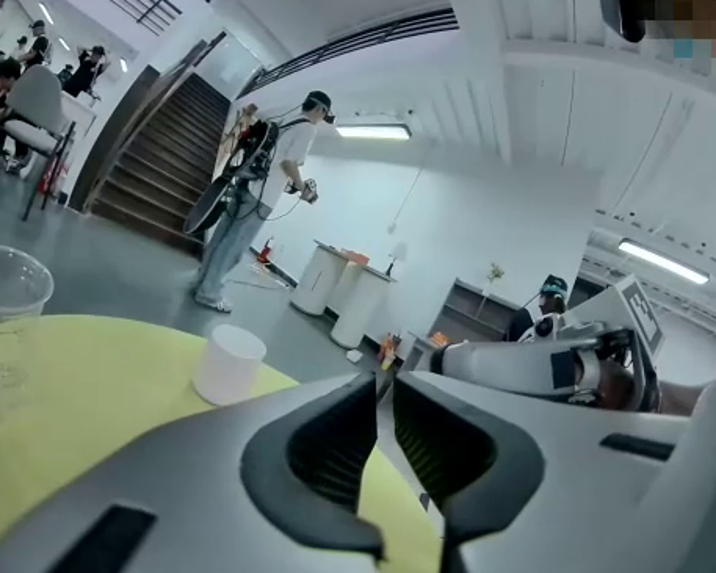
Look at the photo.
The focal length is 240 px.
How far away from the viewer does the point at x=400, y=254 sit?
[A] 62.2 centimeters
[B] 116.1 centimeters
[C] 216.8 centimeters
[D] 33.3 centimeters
C
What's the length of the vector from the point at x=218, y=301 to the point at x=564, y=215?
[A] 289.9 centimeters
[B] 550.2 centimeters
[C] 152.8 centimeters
A
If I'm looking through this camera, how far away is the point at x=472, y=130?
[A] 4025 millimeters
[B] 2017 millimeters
B
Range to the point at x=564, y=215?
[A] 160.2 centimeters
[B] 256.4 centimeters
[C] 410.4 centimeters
A
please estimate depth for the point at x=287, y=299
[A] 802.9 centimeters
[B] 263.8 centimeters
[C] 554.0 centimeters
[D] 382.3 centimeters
B
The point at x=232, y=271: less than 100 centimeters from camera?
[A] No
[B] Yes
A
